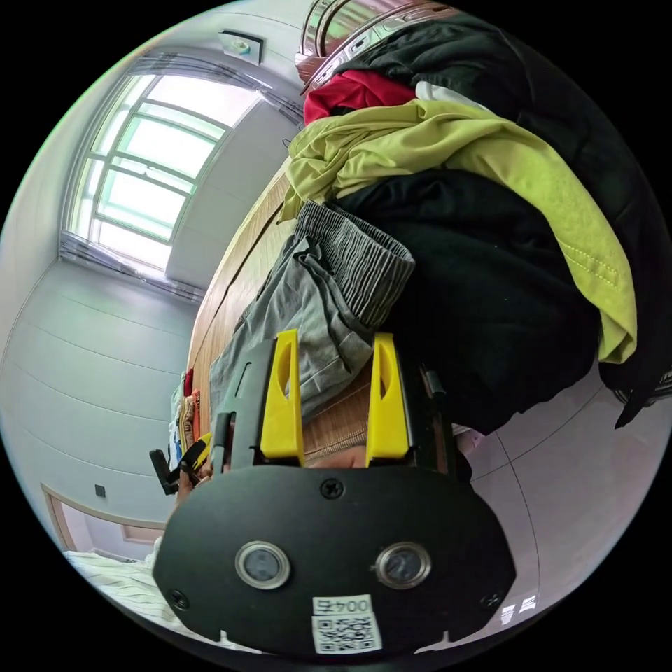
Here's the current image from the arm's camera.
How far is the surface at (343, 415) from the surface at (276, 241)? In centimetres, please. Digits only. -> 54.9
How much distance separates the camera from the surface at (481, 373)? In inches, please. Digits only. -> 4.6
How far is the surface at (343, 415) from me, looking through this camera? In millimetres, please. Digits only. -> 199
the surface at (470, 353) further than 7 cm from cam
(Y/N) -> Y
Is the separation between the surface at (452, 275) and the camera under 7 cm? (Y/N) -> N
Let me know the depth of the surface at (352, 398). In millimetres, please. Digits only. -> 198
